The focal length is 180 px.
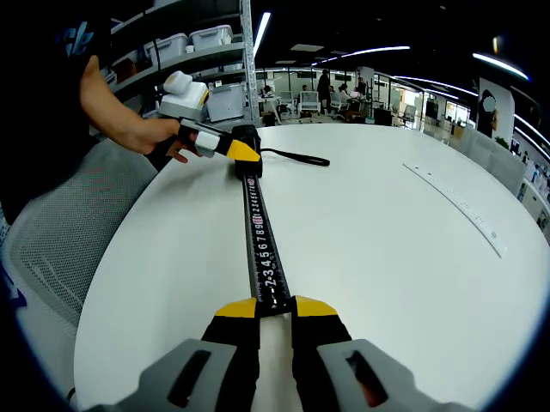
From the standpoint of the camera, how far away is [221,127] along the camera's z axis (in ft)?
3.30

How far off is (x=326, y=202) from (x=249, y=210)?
0.328 ft

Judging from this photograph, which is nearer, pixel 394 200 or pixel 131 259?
pixel 131 259

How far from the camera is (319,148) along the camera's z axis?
402 mm

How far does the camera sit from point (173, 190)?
295mm

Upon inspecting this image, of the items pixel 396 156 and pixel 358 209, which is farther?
pixel 396 156

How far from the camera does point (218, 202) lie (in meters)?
0.25

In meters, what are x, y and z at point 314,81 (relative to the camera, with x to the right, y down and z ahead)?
(1.244, -4.450, 4.844)

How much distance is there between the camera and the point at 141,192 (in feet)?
1.11

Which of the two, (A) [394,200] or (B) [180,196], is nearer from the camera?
(A) [394,200]

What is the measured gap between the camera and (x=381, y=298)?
0.12 m

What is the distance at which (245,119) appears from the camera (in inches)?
41.95

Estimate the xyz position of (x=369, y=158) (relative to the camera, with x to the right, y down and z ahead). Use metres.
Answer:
(0.203, -0.121, 0.351)

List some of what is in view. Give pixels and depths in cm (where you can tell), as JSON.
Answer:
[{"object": "white power strip", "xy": [456, 202]}, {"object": "case", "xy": [249, 136], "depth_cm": 26.6}, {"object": "dark blade", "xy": [260, 244], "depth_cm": 16.2}]

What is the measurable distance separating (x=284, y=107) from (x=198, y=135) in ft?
15.22

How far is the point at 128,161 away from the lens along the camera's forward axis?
311 millimetres

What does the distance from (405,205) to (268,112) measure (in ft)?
14.99

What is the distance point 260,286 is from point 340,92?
5.43m
